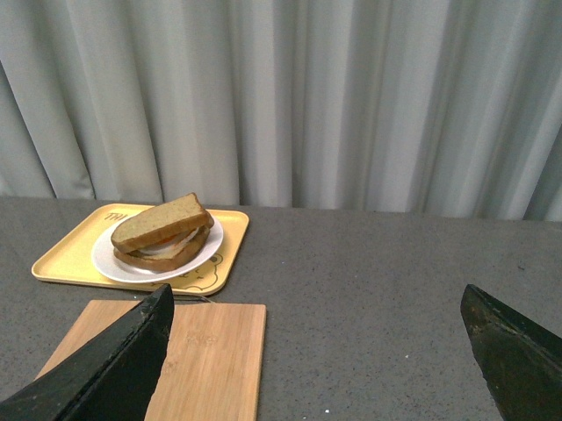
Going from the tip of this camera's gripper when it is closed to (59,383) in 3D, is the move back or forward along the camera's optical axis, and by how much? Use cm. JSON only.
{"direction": "back", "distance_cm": 3.7}

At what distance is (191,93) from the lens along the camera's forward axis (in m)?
0.600

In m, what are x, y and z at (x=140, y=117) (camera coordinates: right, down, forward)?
(-0.259, -0.178, 0.637)

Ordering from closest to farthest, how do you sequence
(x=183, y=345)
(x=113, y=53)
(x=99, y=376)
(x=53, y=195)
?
1. (x=99, y=376)
2. (x=183, y=345)
3. (x=113, y=53)
4. (x=53, y=195)

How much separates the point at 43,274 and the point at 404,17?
698mm

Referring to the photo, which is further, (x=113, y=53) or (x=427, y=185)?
(x=427, y=185)

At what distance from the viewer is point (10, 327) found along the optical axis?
1.470ft

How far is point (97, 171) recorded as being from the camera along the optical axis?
2.334 feet

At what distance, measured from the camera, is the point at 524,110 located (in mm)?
616

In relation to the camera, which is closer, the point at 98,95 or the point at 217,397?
the point at 217,397

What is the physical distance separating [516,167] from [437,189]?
0.469ft

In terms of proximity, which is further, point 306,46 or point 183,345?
point 306,46

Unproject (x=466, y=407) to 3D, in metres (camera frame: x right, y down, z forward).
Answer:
(0.190, 0.198, 0.355)

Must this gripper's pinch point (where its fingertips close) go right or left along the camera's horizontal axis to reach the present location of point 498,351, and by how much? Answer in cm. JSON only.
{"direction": "right", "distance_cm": 4.5}

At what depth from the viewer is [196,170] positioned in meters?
0.693

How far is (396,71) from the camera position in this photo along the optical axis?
1.987 feet

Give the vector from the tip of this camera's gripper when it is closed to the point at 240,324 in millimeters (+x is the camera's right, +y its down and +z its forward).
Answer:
(-59, 113, 330)

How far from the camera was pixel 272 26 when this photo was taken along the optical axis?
55.3 centimetres

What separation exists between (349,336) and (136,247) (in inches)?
12.44

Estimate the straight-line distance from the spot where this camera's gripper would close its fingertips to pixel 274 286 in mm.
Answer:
420

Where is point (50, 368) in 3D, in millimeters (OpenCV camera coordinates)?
(-258, 172, 387)

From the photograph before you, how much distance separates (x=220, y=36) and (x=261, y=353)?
492mm

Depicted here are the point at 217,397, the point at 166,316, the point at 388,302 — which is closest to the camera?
the point at 166,316

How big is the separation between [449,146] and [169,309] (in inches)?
27.28

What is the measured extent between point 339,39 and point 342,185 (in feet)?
0.875

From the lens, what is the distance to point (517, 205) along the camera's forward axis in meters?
0.679

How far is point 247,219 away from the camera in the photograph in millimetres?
659
